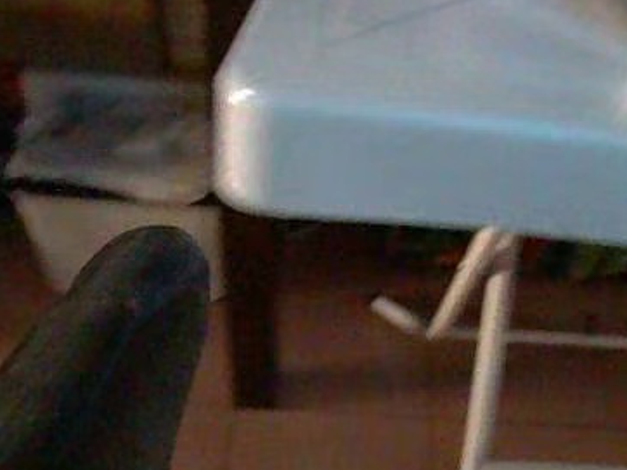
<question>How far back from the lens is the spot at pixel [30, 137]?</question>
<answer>105.5 centimeters</answer>
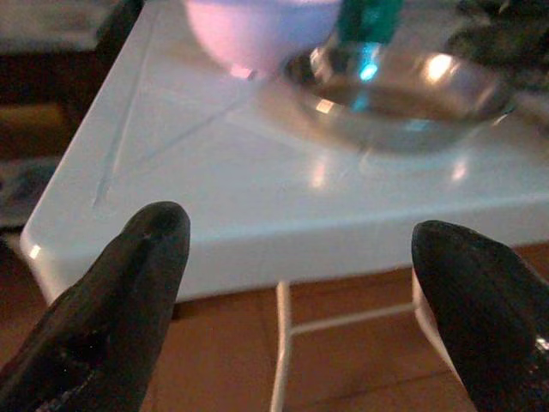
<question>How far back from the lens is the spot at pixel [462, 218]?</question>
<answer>19.0 centimeters</answer>
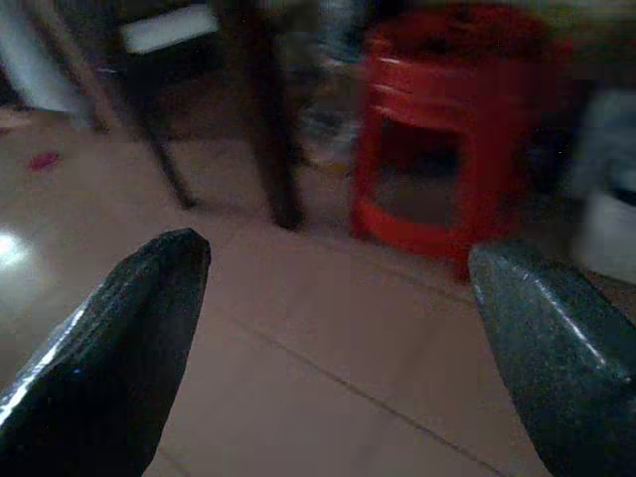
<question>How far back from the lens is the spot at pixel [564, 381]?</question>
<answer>6.5 centimeters</answer>
